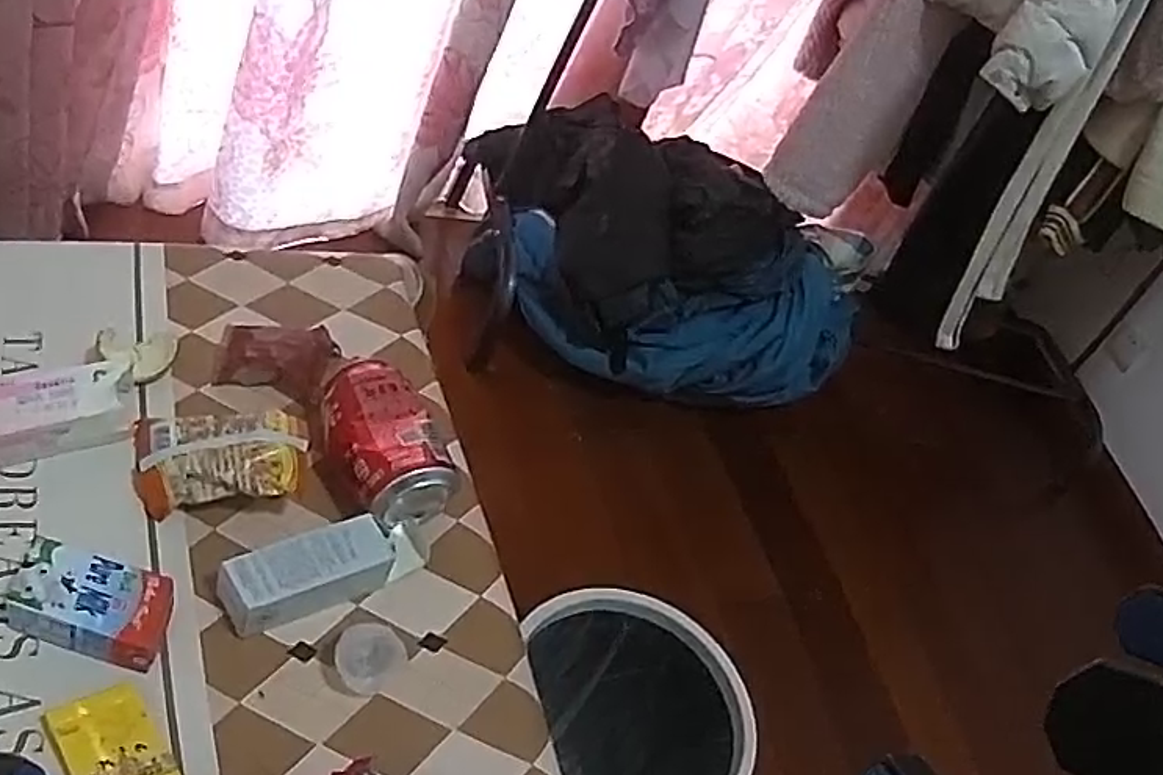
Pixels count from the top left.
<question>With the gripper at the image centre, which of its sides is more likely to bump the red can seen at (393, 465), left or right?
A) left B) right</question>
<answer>A)</answer>
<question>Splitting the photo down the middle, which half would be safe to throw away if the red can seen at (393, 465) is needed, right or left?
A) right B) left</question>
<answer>A)</answer>
